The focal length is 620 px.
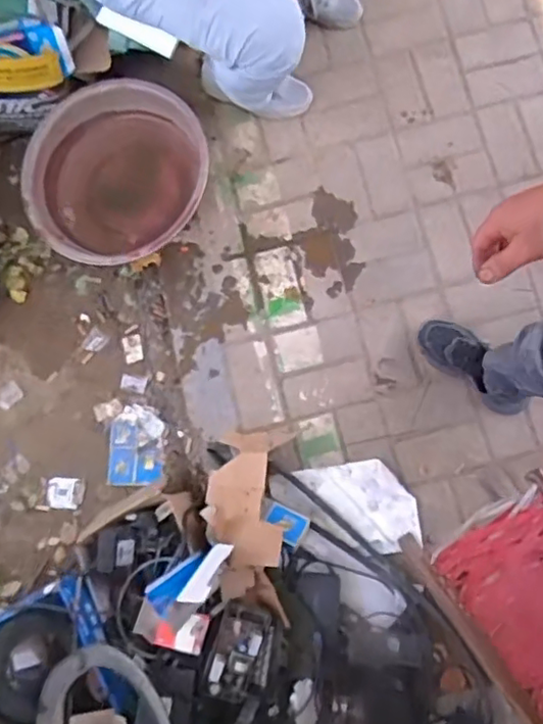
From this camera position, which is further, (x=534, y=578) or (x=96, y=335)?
(x=96, y=335)

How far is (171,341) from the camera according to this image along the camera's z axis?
137.0 cm

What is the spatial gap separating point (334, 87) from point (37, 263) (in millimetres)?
765

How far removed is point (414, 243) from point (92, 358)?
743 mm

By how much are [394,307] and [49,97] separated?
0.821 m

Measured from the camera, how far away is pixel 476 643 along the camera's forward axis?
925 millimetres

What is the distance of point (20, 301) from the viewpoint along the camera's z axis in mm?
1418

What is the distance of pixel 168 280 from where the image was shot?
138.2 centimetres

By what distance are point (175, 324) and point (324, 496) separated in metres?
0.490

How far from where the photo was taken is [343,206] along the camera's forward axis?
4.417ft

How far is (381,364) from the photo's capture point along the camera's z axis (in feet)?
4.206

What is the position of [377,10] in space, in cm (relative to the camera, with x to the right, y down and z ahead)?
(24.2, -79.5, 136.7)

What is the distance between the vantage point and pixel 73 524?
1344 millimetres

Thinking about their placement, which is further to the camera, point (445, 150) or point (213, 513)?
point (445, 150)

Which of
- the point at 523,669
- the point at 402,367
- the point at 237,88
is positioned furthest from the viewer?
the point at 402,367

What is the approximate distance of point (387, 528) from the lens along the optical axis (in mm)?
1220

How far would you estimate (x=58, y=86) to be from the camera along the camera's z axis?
1270mm

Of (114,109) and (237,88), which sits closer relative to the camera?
(237,88)

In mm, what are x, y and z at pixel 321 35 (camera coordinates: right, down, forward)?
(115, -733, 1369)

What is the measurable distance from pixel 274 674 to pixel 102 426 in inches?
24.06

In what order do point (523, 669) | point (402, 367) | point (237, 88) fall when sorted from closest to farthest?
point (523, 669) → point (237, 88) → point (402, 367)

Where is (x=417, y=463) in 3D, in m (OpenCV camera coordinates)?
(0.304, 0.207, 1.245)

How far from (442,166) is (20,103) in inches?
35.00
